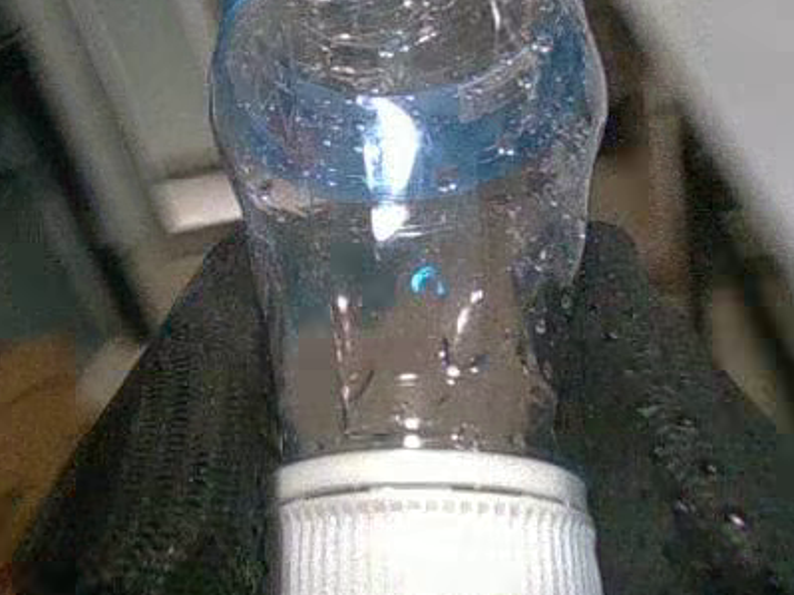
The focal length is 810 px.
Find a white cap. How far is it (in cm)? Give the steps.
Location: (442, 564)
Edge pixels: (279, 564), (595, 564)
Apparent span = 595 - 279 = 316 px
Physical span ≈ 2.5 cm
Depth = focal length · physical span / apparent span = 810 · 2.5 / 316 = 6.4 cm
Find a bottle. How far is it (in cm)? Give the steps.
Location: (406, 82)
Edge pixels: (243, 206), (584, 206)
Apparent span = 584 - 243 = 341 px
Physical span ≈ 3.3 cm
Depth = focal length · physical span / apparent span = 810 · 3.3 / 341 = 7.8 cm
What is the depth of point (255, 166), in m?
0.08
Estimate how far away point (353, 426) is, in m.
0.07
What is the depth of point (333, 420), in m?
0.07
